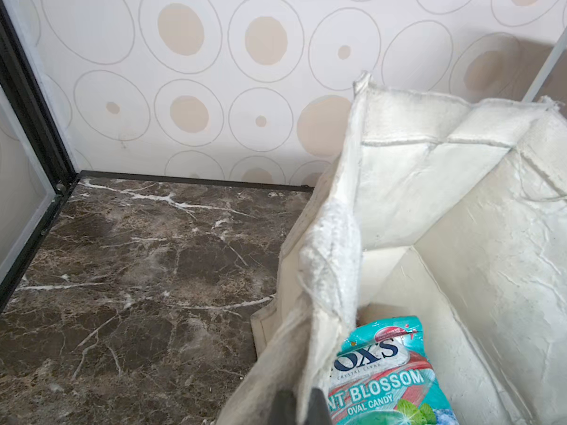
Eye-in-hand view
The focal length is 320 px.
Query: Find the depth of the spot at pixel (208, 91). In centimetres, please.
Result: I'd say 49.0 cm.
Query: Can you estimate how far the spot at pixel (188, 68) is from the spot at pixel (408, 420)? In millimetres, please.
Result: Looks like 472 mm.
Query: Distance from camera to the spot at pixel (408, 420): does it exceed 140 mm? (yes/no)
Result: Yes
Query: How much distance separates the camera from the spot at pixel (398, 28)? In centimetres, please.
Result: Maybe 44.2 cm.
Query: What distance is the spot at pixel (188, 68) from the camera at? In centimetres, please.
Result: I'd estimate 46.6 cm.
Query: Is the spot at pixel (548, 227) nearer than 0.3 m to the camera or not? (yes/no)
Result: Yes
